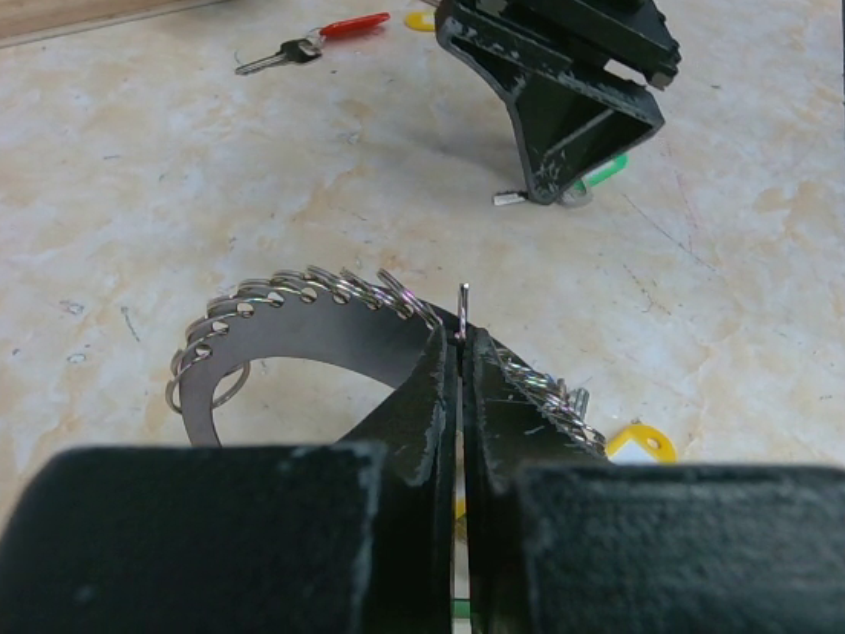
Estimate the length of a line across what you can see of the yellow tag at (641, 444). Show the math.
Real size: about 2.5 cm
Edge pixels: (608, 444), (672, 444)
Apparent size = 672 - 608 = 64 px
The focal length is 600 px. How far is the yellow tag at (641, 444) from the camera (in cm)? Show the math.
Depth = focal length * real size / apparent size = 600 * 2.5 / 64 = 23.4 cm
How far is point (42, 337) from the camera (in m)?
0.229
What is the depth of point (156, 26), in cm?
36.9
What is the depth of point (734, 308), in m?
0.277
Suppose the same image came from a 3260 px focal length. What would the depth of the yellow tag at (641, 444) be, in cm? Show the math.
Depth = focal length * real size / apparent size = 3260 * 2.5 / 64 = 127.3 cm
